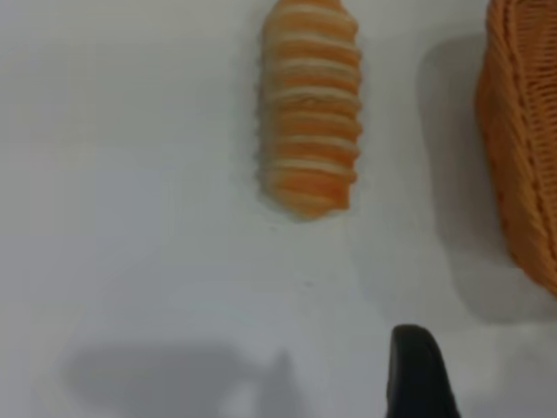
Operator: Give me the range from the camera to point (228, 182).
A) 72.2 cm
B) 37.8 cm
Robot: B
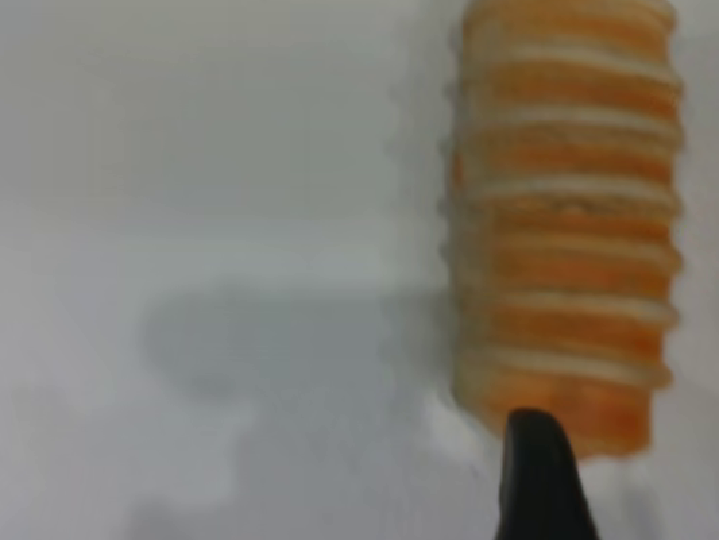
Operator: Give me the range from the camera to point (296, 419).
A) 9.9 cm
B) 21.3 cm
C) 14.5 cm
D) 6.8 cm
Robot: B
